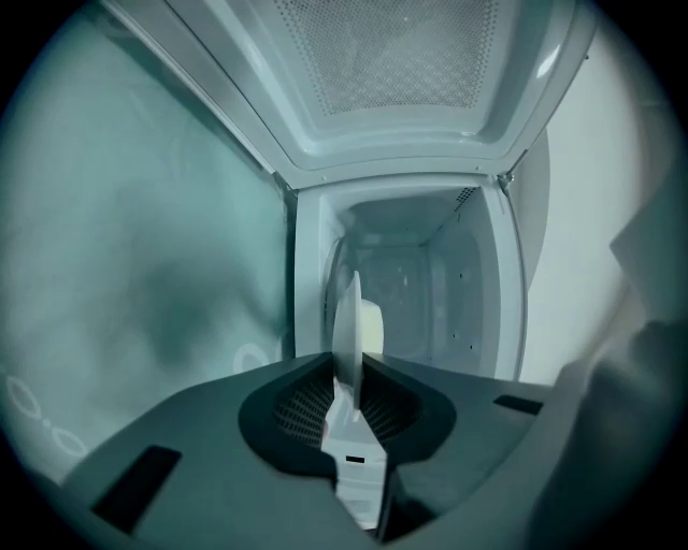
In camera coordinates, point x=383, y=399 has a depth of 3 inches.
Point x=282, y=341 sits 6 inches from the camera.
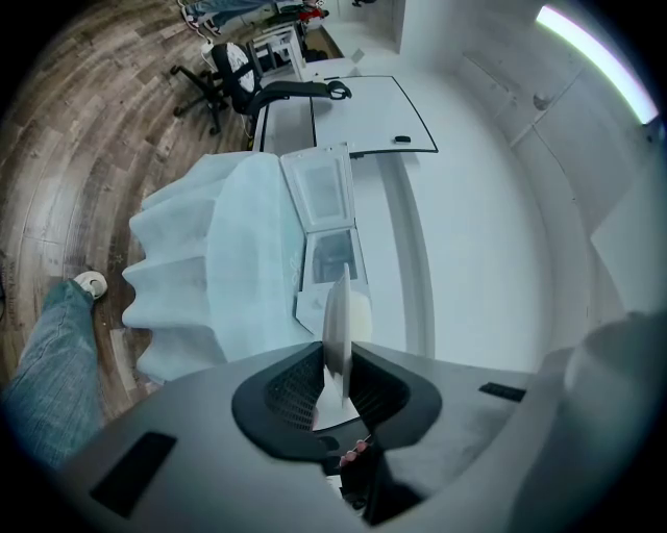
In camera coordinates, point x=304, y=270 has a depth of 25 inches.
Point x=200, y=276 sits 8 inches from the camera.
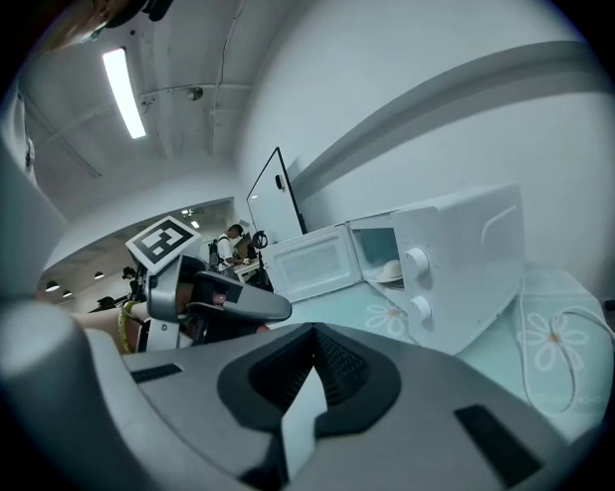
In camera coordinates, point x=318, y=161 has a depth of 41 inches.
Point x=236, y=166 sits 105 inches from the camera.
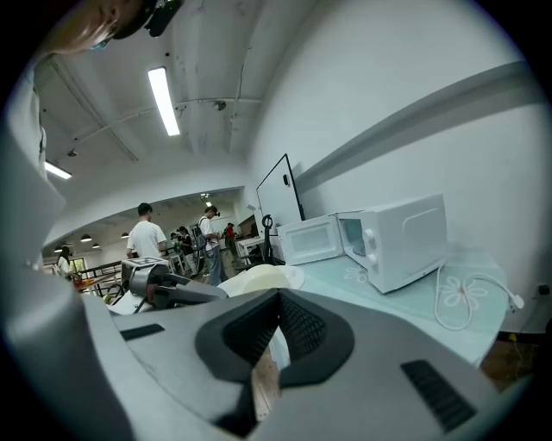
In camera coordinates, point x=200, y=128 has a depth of 87 inches.
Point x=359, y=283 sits 16 inches from the camera.
